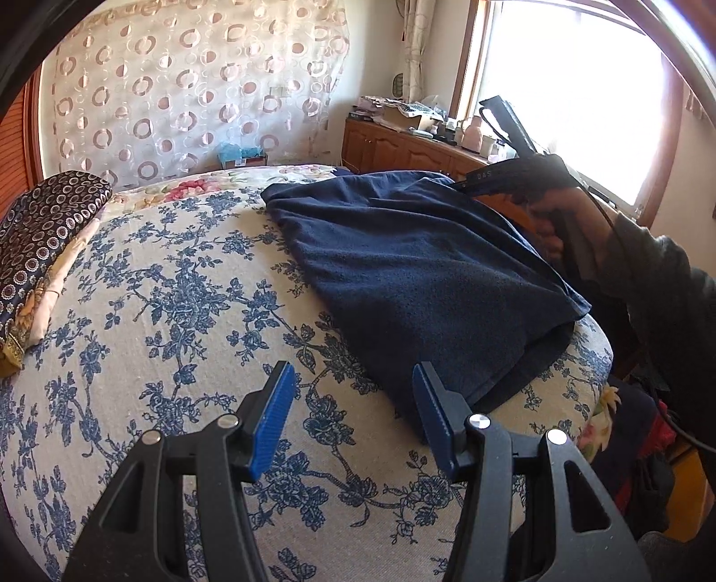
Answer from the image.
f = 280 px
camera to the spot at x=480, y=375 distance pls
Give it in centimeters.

16 centimeters or so.

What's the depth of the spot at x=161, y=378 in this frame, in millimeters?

I'd estimate 131 millimeters.

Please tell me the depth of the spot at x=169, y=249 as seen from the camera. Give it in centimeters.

Maybe 23 centimeters.

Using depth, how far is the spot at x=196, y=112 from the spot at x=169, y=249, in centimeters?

Looks like 180 centimeters.

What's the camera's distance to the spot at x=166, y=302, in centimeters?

The spot at x=166, y=302 sits about 18 centimeters away.

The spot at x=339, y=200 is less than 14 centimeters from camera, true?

no

